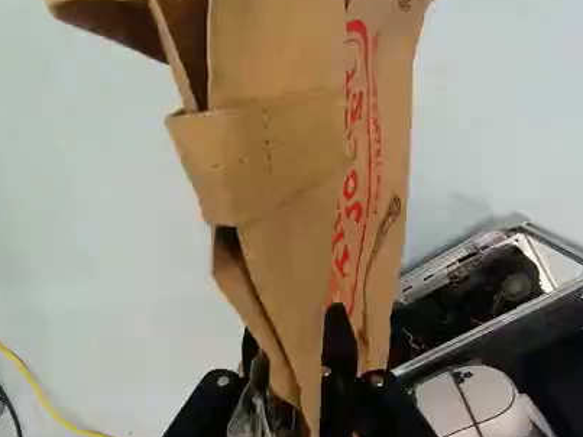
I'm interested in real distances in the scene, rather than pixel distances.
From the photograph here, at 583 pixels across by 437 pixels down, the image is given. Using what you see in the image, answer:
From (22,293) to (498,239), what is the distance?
1115mm

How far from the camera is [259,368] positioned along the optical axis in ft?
0.41

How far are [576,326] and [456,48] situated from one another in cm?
51.3

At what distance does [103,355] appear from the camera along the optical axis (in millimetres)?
911

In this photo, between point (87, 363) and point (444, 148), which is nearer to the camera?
point (444, 148)

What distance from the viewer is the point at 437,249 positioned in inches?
30.00

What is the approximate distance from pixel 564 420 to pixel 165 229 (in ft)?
2.50

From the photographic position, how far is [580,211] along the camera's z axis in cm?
71.1

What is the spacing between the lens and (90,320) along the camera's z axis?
0.89 metres

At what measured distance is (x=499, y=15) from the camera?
63.4cm

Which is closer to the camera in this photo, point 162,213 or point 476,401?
point 476,401

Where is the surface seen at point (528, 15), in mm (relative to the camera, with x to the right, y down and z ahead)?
(431, -369, 630)

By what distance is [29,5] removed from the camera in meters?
0.69

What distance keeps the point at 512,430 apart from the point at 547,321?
0.538 feet

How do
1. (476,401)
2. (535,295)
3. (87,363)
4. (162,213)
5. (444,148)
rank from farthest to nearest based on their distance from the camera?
(87,363)
(162,213)
(444,148)
(535,295)
(476,401)

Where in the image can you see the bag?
(292, 164)

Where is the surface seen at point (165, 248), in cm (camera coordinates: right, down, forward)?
(-29.4, 7.0, 81.5)

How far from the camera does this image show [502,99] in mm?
671
